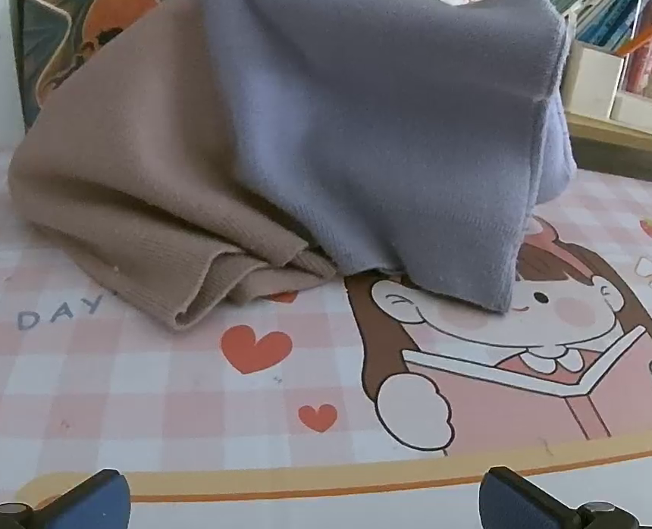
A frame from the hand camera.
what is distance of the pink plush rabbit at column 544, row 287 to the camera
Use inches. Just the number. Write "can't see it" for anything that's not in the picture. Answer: can't see it
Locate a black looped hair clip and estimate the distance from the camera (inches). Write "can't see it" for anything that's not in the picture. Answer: can't see it
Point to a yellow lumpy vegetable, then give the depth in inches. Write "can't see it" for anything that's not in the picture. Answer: can't see it
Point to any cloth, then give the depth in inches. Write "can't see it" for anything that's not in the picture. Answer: column 305, row 141, 11.8 in
